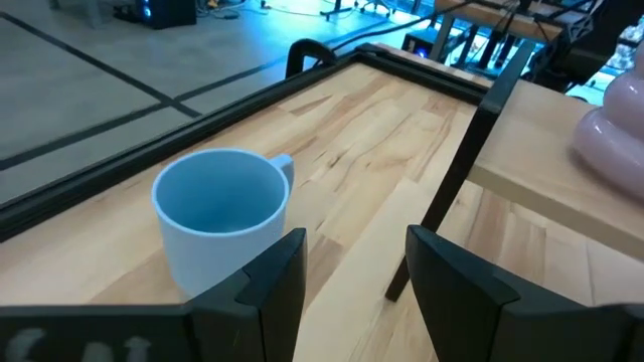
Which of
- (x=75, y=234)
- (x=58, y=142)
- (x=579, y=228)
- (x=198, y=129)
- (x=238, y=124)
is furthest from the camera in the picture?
(x=58, y=142)

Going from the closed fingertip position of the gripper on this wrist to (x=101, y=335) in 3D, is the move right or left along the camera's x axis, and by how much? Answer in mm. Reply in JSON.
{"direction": "left", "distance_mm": 35}

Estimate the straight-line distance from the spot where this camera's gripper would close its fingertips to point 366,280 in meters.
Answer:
0.192

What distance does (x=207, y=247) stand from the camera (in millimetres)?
190

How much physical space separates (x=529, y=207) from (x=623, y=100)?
76mm

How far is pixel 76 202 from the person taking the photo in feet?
0.961

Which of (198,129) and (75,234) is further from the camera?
(198,129)

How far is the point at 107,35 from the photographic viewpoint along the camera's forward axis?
257.7 centimetres

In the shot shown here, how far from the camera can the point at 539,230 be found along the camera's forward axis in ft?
1.232

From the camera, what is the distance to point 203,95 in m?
2.126

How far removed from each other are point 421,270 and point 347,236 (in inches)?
9.13

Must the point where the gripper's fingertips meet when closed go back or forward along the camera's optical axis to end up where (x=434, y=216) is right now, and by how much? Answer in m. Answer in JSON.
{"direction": "forward", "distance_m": 0.099}

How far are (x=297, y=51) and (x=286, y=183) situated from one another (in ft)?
1.566

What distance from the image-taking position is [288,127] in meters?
0.457

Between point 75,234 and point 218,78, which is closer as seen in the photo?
point 75,234

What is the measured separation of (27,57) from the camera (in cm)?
211.4

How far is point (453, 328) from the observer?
0.246ft

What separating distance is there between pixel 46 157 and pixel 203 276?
5.733 feet

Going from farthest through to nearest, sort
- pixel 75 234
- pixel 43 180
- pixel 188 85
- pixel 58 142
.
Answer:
pixel 188 85 → pixel 58 142 → pixel 43 180 → pixel 75 234

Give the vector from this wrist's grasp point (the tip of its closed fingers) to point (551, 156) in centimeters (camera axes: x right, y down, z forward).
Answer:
(13.3, -3.7, 9.5)

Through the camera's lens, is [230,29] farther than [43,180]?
Yes

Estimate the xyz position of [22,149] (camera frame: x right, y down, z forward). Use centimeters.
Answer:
(-139.6, -16.2, 148.7)

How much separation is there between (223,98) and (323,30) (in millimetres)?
1959

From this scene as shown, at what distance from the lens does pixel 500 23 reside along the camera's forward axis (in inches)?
66.73

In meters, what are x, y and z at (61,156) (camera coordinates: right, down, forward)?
(-1.222, -0.130, 1.495)

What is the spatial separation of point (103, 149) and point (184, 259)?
1711mm

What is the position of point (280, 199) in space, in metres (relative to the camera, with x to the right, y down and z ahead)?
(-0.033, 0.011, 0.236)
